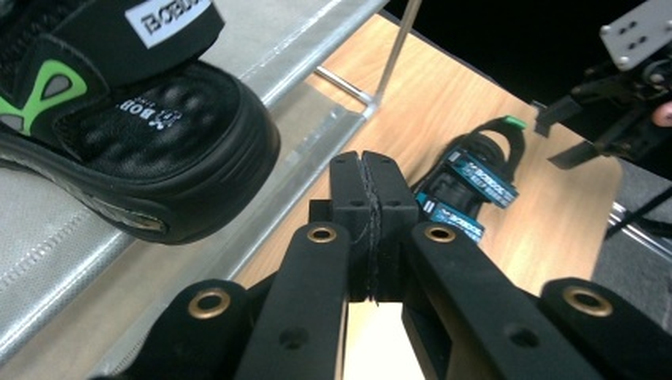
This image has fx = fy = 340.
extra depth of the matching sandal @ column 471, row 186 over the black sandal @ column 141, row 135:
0.189 m
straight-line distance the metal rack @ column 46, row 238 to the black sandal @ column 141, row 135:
0.062 m
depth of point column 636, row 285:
1.083 m
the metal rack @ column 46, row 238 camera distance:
0.133 m
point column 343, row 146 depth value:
0.391 m
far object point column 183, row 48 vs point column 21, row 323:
point column 21, row 323
